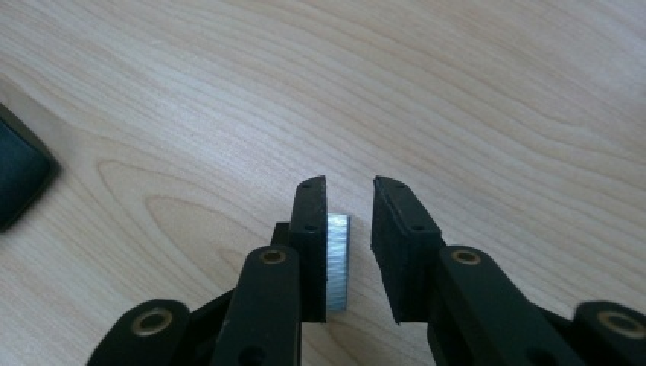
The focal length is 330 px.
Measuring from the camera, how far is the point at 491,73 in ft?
0.518

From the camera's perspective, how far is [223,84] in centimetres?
15.4

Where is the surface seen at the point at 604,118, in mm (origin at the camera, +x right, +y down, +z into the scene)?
(130, -30, 152)

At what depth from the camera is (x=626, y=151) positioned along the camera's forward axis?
0.148 metres

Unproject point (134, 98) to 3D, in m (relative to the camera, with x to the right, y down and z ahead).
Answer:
(-0.086, -0.039, 0.152)

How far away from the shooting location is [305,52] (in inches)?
6.28

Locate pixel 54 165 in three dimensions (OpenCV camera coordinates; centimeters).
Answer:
(-11.6, -0.7, 14.2)

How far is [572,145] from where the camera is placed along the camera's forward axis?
148 millimetres

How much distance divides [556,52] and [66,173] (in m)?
0.234

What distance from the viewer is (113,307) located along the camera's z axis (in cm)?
12.7

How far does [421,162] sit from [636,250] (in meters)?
0.094

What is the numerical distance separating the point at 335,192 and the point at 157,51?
0.110m

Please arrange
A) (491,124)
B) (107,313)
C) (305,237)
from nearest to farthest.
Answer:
1. (305,237)
2. (107,313)
3. (491,124)

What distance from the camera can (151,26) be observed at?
163 mm

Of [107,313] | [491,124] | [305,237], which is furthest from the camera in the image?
[491,124]

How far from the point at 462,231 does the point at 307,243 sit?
3.43 inches

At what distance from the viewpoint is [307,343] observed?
0.124 m

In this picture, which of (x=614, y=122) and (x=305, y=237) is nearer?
(x=305, y=237)

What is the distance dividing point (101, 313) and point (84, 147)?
71mm

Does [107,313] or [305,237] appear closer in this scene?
[305,237]

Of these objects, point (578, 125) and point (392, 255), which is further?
point (578, 125)

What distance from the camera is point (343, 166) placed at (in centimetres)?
14.4

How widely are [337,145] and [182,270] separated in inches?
3.23
